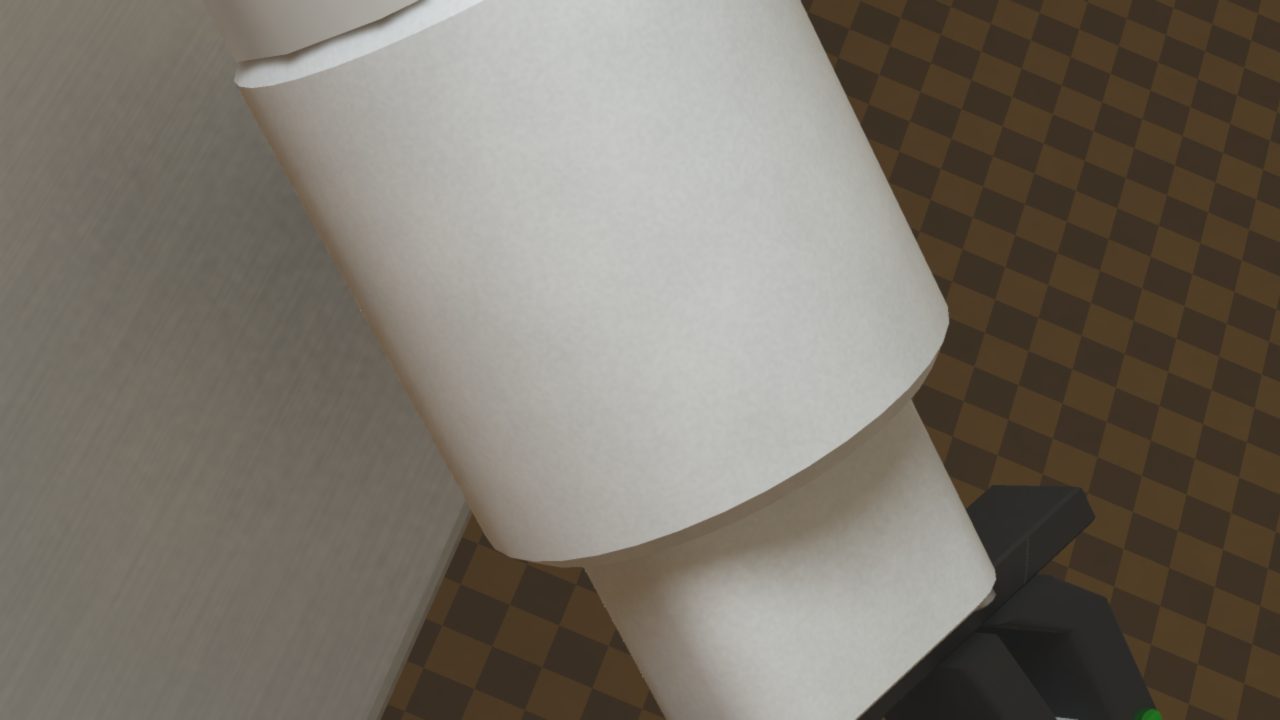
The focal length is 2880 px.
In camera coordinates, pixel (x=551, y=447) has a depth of 35 cm.
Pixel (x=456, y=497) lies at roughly 71 cm from the camera.
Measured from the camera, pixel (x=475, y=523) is 169 cm away.
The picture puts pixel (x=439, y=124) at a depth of 33 cm.
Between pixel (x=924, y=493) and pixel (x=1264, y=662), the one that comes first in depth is pixel (x=924, y=493).
